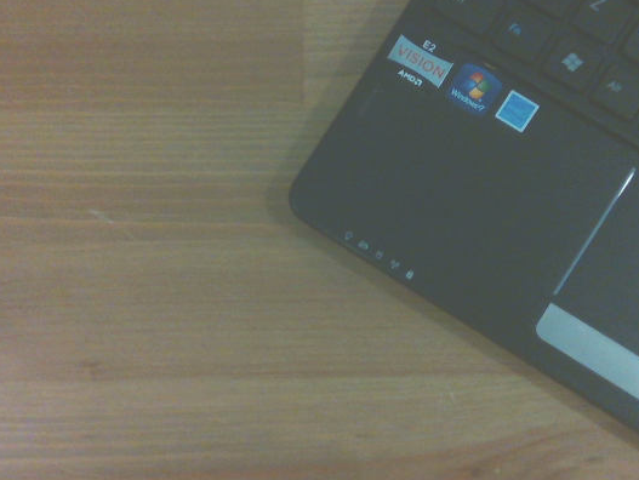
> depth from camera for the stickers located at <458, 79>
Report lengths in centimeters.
23.7 centimetres
